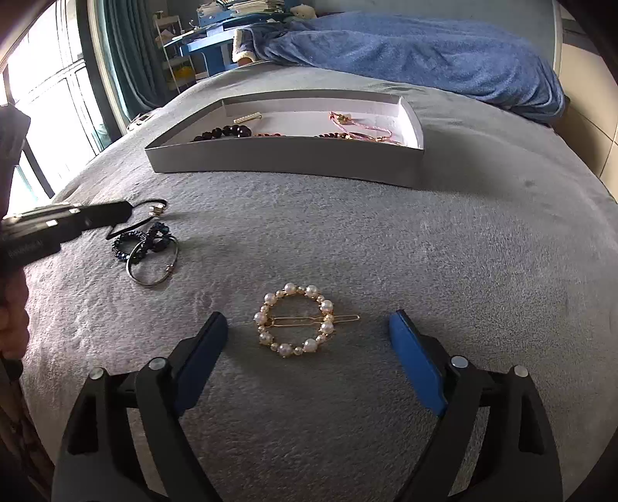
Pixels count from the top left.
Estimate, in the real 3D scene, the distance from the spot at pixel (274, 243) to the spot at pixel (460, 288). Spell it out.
twelve centimetres
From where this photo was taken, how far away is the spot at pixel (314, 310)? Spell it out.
twelve centimetres
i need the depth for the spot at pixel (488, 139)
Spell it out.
twenty-seven centimetres
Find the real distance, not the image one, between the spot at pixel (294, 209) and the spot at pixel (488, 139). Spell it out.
thirty-six centimetres
